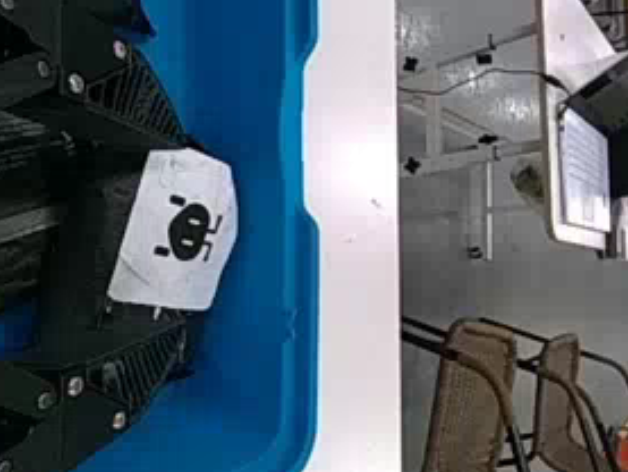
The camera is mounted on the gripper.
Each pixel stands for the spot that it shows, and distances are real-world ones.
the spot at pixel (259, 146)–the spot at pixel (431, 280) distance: 1.78 m.
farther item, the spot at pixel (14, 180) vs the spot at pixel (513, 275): The spot at pixel (513, 275).
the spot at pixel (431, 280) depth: 1.94 m.
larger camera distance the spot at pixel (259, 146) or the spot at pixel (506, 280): The spot at pixel (506, 280).
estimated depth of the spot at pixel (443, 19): 2.14 m.
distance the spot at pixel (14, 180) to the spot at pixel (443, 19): 2.27 m.
